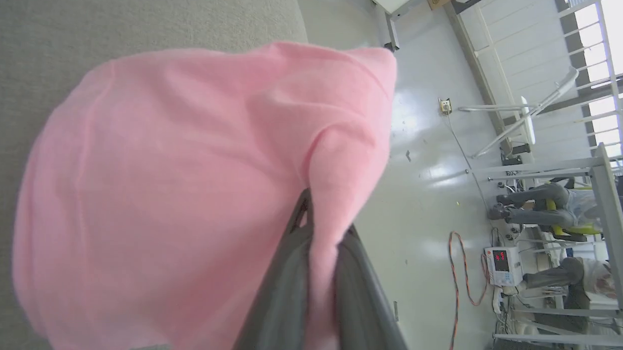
Give the 3D distance separating the point at column 47, row 8 and the point at column 209, row 94. I need it in centimeters.
=> 10.4 cm
Can you measure the point at column 455, row 29 to the garment @ column 180, row 194, in centimeters?
=> 309.4 cm
How far is the garment @ column 180, row 194 from where the picture was taken, in centimeters?
=> 11.8 cm
